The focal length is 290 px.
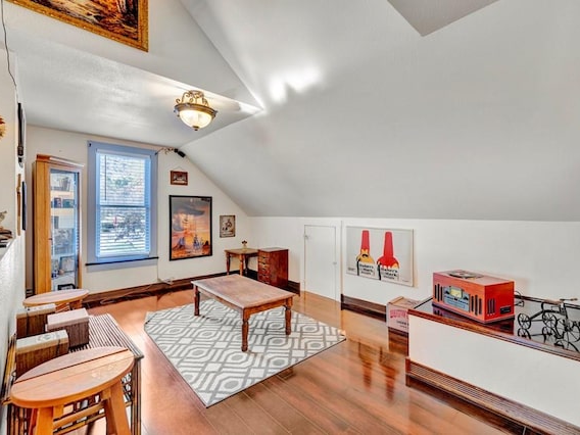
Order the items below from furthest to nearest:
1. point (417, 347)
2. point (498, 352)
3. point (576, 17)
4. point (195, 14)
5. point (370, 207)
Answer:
point (370, 207) > point (195, 14) > point (417, 347) > point (498, 352) > point (576, 17)

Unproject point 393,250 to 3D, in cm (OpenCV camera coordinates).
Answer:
(139, 44, 374)

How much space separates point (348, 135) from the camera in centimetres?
289

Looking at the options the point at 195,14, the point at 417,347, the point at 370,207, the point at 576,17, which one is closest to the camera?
the point at 576,17

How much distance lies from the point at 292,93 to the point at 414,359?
2.67m

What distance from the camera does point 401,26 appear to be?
1.82 metres

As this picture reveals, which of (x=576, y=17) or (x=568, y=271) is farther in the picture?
(x=568, y=271)

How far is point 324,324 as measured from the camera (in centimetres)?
354

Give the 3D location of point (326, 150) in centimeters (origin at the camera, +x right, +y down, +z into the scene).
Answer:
(43, -77, 327)

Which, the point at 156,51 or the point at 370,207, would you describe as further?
the point at 370,207

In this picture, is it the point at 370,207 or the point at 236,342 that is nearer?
the point at 236,342

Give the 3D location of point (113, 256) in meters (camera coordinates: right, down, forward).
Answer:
(-2.83, 0.64, 4.78)

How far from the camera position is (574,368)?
5.32 ft

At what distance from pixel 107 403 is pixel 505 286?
2798mm

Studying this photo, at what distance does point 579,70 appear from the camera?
1531mm

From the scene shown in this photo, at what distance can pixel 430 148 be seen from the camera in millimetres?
2503

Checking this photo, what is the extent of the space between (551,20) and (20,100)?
450 cm

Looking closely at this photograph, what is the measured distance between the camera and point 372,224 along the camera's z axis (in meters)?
4.02

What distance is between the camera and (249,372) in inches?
99.0

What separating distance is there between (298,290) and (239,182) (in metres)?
2.21

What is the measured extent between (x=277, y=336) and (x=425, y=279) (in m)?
1.90

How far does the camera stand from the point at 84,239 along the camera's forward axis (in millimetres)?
4510

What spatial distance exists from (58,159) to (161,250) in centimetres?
215
